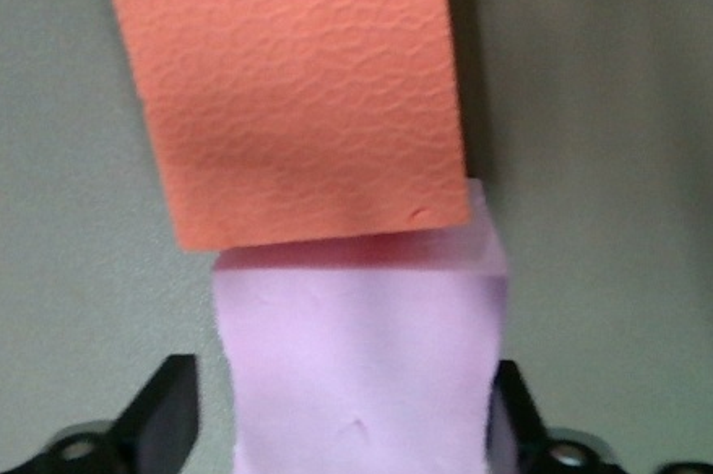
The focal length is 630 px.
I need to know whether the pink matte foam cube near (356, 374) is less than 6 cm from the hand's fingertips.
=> yes
